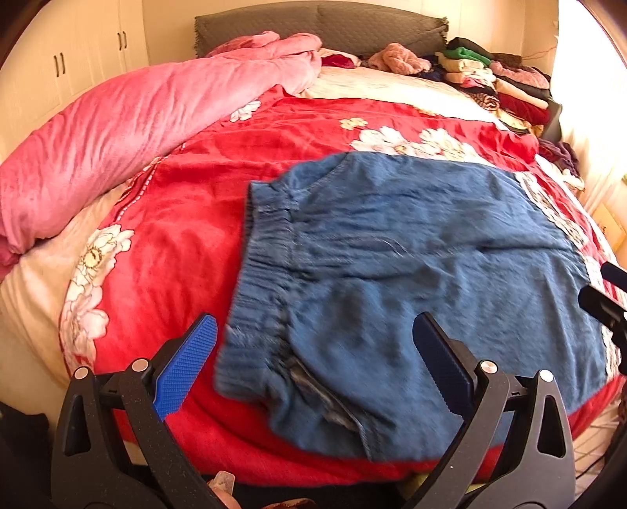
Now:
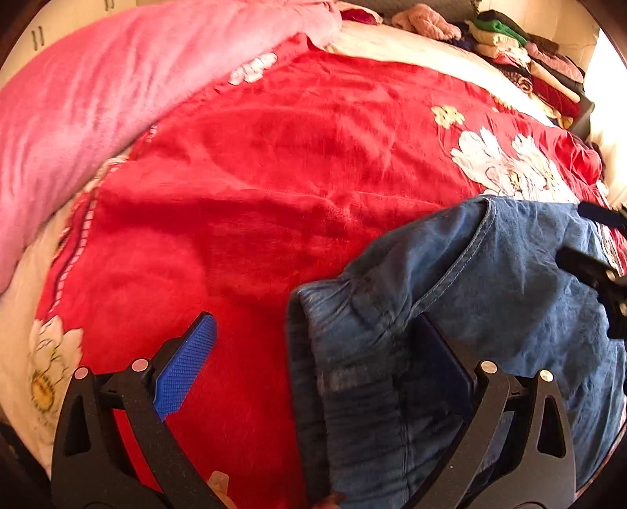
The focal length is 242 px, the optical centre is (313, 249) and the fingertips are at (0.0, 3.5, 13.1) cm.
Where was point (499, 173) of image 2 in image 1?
[387, 147]
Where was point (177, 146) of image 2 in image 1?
[202, 148]
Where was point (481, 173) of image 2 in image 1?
[368, 147]
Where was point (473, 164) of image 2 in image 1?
[364, 144]
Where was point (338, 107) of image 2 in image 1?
[284, 126]
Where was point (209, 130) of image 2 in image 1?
[218, 141]
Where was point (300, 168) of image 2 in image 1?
[262, 154]
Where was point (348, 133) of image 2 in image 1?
[286, 137]
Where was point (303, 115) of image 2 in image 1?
[265, 131]
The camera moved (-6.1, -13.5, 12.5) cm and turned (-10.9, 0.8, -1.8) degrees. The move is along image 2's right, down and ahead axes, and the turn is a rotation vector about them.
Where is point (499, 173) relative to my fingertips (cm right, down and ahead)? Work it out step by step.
Match in image 1: (387, 147)
Lens distortion: too large to triangulate
Depth by eye ~ 16.5 cm
Right of the camera ~ 17.2 cm
Down from the camera ~ -7.0 cm
Offset = (right, down, depth) - fingertips = (17.2, -7.0, 16.5) - (0.0, 3.5, 13.1) = (17.2, -10.5, 3.4) cm
Would the fingertips close on that exact spot? no
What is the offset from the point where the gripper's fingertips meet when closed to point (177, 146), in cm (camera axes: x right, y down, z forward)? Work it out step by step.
Match in image 1: (202, 148)
Lens distortion: too large to triangulate
Depth by eye ~ 15.6 cm
Right of the camera ~ -10.7 cm
Down from the camera ~ -8.1 cm
Offset = (right, down, depth) - fingertips = (-10.7, -8.1, 15.6) - (0.0, 3.5, 13.1) = (-10.7, -11.6, 2.5) cm
Would the fingertips close on that exact spot? no
